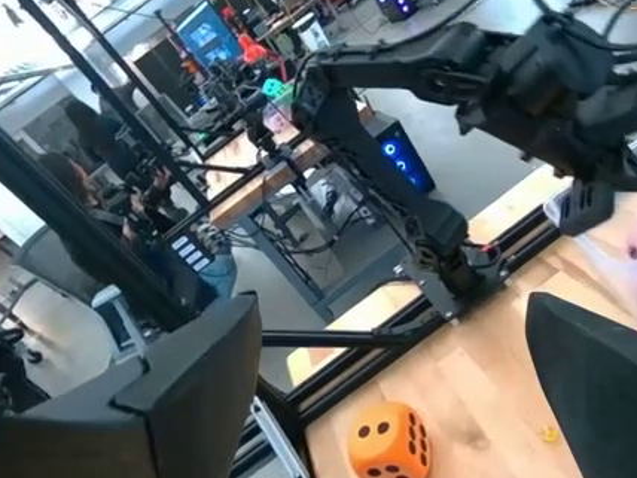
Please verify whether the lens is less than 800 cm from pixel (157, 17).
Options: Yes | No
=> Yes
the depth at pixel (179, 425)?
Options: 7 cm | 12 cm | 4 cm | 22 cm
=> 7 cm
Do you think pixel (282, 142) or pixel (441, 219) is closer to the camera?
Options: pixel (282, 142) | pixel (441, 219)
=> pixel (441, 219)
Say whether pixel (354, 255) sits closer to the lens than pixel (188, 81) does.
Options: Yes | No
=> Yes
